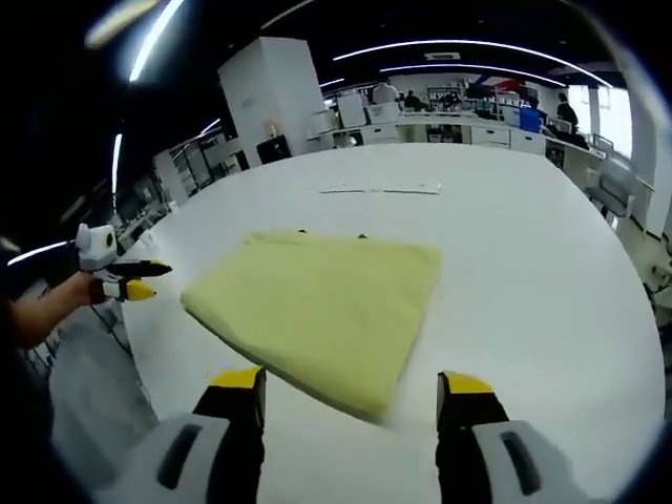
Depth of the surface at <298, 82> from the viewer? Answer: 213.6 cm or so.
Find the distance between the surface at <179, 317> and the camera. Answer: Its depth is about 29.4 cm.
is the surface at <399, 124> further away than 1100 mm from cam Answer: yes
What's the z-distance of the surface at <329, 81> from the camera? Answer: About 454.2 cm from the camera.
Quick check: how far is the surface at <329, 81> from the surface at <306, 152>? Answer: I'd say 426.1 cm.
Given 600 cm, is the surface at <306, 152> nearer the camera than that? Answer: yes
